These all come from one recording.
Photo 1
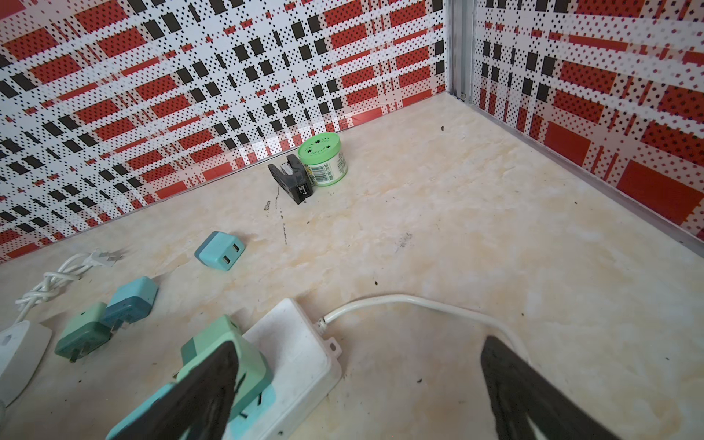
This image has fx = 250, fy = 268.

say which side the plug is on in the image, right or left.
left
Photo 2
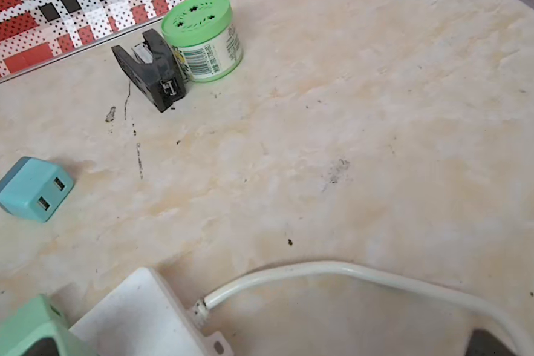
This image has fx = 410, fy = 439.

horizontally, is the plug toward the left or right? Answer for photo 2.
left
